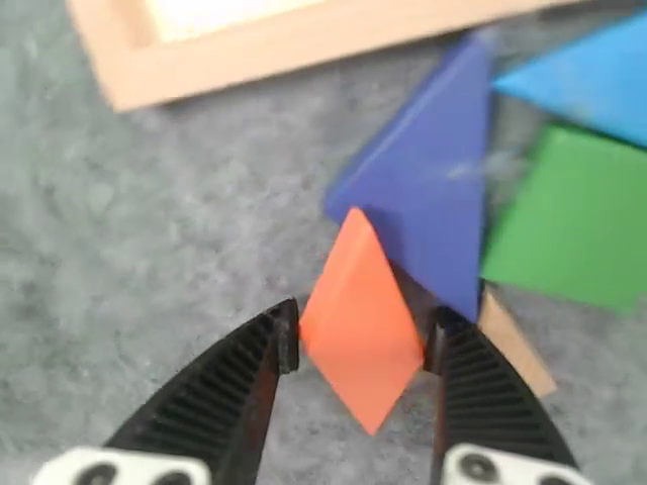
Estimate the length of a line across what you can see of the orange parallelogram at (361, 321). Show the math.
Actual span ≈ 2.6 cm
Endpoints: (304, 346), (405, 303)
Span in the image = √((405 − 304)² + (346 − 303)²) = 110 px
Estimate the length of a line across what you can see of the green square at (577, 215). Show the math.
Actual span ≈ 3.5 cm
Endpoints: (559, 294), (597, 136)
Span in the image = √((597 − 559)² + (294 − 136)²) = 163 px
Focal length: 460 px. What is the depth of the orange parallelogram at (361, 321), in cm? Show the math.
Depth = focal length × actual span ÷ span in the image = 460 × 2.6 ÷ 110 = 10.9 cm
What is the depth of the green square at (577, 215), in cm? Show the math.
Depth = focal length × actual span ÷ span in the image = 460 × 3.5 ÷ 163 = 9.9 cm
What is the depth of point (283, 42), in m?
0.08
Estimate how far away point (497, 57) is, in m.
0.09
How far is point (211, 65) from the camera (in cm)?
8.7
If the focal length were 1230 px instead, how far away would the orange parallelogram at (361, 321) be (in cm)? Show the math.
Depth = focal length × actual span ÷ span in the image = 1230 × 2.6 ÷ 110 = 29.1 cm
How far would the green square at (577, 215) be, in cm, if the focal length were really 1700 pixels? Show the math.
Depth = focal length × actual span ÷ span in the image = 1700 × 3.5 ÷ 163 = 36.5 cm
